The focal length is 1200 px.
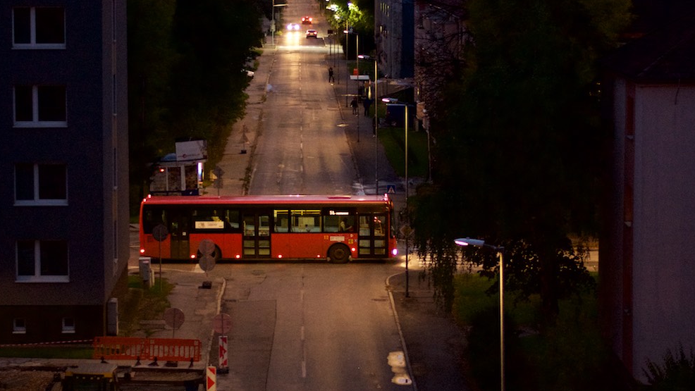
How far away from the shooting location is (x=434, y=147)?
35.5 meters

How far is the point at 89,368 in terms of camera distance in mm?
30301

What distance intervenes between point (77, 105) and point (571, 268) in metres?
14.8

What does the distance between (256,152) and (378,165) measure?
9.07m

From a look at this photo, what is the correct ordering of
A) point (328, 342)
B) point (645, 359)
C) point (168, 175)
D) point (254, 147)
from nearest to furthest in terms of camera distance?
point (645, 359) < point (328, 342) < point (168, 175) < point (254, 147)

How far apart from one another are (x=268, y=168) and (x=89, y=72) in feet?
104

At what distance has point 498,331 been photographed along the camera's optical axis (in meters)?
31.2

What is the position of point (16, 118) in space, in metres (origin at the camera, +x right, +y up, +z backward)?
(-9.55, 2.24, -34.47)

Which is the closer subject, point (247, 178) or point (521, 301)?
point (521, 301)

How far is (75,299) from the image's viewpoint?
34.7 m

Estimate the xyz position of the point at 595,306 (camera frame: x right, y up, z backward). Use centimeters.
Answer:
(765, -341, -3710)

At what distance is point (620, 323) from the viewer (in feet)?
105

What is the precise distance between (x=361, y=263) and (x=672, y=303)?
18.9 m

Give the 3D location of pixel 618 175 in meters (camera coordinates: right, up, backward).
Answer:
(7.14, 0.54, -31.61)

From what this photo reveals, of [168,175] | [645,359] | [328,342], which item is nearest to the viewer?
[645,359]

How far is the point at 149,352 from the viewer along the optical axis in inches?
1325

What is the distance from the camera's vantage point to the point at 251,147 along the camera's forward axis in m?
73.4

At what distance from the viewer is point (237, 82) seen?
69.6 m

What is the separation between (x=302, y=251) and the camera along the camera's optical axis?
46682 mm

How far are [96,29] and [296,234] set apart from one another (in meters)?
14.8

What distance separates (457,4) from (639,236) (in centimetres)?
3092

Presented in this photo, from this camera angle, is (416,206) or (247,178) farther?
(247,178)
